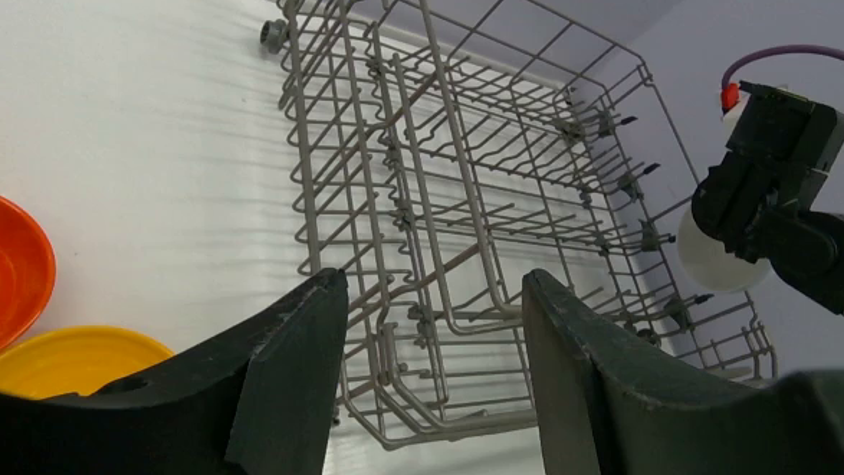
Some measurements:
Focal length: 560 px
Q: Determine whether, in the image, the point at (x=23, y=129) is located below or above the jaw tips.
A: Above
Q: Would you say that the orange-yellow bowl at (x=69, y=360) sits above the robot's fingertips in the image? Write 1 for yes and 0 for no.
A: 0
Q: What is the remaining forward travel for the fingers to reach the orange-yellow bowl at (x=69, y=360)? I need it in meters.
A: 0.056m
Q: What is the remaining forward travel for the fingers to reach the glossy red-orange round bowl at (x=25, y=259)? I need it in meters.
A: 0.105m
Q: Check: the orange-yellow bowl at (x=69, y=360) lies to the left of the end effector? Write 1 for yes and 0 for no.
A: 1
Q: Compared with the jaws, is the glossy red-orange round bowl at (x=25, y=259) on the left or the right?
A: Left
